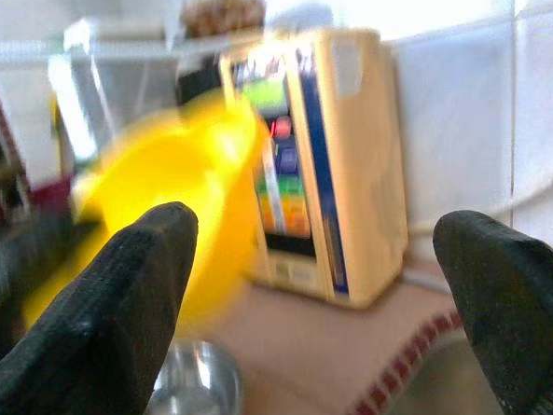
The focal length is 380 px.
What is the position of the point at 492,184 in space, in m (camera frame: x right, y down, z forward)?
(0.230, -0.025, 0.393)

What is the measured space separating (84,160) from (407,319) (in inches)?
18.15

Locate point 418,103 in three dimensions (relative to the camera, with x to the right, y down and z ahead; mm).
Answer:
(162, -120, 423)

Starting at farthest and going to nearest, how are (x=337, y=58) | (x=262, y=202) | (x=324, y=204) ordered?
1. (x=262, y=202)
2. (x=324, y=204)
3. (x=337, y=58)

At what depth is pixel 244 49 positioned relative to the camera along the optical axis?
35.7cm

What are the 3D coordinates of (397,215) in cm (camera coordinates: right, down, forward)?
(13.9, 0.9, 42.8)

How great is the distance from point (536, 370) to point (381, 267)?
0.339 metres

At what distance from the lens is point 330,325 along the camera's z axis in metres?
0.380

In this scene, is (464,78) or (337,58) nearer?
(337,58)

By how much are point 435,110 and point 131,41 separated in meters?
0.345

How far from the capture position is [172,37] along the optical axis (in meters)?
0.435

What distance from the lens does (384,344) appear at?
1.129 ft

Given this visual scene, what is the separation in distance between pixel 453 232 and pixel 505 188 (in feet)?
1.156

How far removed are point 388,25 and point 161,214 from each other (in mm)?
421

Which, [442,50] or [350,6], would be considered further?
[350,6]

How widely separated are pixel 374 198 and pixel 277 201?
0.324 feet

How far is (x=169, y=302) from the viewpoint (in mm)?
80

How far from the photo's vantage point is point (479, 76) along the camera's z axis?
0.372m

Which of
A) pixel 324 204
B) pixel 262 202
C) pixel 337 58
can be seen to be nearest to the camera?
pixel 337 58

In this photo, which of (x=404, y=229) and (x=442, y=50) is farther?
(x=404, y=229)

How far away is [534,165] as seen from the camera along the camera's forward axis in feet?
1.187

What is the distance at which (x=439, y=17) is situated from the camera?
15.04 inches

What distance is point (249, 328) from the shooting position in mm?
395
